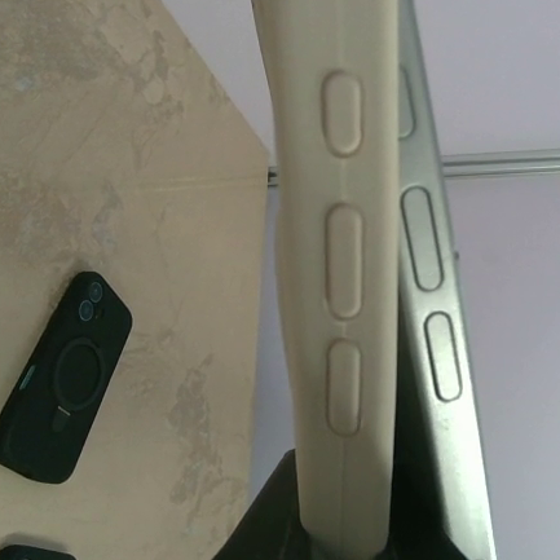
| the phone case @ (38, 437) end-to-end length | 149 millimetres. |
